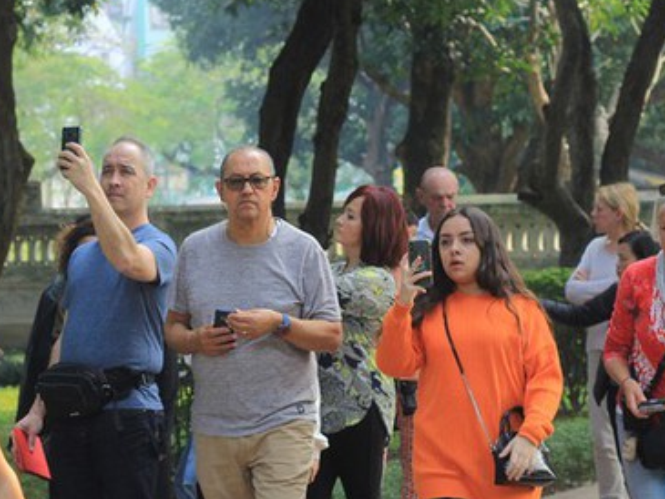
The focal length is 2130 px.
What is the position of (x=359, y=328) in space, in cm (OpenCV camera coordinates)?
(11, 32, 852)

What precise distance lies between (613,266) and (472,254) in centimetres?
354

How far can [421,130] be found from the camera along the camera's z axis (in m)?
21.3

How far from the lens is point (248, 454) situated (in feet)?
23.7

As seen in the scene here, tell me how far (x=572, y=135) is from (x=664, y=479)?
12610 mm

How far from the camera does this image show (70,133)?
6.98 meters

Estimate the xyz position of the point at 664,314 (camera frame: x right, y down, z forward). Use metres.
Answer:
(1.13, 0.22, 7.32)

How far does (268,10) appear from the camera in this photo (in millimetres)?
59785

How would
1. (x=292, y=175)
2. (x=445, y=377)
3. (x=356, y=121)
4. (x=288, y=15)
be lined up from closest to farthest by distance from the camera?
(x=445, y=377) < (x=288, y=15) < (x=356, y=121) < (x=292, y=175)

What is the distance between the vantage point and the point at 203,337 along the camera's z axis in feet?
23.7

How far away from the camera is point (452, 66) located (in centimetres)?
2153

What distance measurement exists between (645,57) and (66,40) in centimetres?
3643

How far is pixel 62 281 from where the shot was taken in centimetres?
797

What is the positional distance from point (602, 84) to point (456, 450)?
33939 mm

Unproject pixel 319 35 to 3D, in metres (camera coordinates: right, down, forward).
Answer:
(-0.10, -1.58, 15.83)

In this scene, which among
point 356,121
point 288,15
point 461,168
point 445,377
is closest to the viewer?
point 445,377

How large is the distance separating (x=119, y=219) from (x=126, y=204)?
0.83ft

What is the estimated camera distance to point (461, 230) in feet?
22.8

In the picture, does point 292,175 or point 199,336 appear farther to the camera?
point 292,175

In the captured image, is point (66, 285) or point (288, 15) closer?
point (66, 285)

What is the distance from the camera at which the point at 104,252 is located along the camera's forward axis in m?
7.36

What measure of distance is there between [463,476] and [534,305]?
2.09 ft

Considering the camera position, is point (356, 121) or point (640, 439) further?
point (356, 121)
